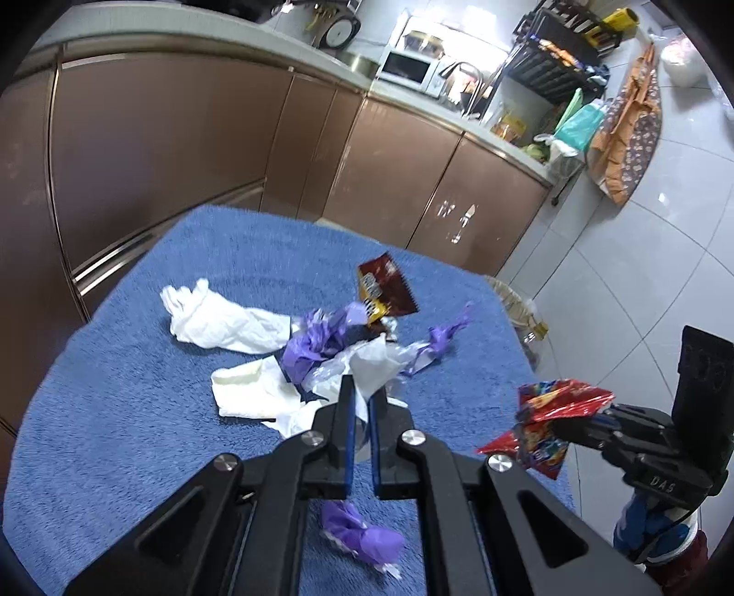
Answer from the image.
When the brown snack bag located at (388, 289) and the purple wrapper located at (363, 537) are compared by distance to the camera, the closer is the purple wrapper.
When the point at (435, 135) and the point at (323, 506) are compared by distance to the camera, the closer is the point at (323, 506).
When the blue towel-covered table located at (137, 412) and the point at (434, 383) are compared by distance to the camera, the closer is the blue towel-covered table located at (137, 412).
When the point at (129, 245) and the point at (148, 326) are compared by distance to the camera, the closer is the point at (148, 326).
The point at (148, 326) and the point at (126, 325) sit about 28 millimeters from each other.
The point at (558, 495) sits 226 millimeters from the camera.
The point at (126, 325) lies at roughly 213 millimeters from the camera.
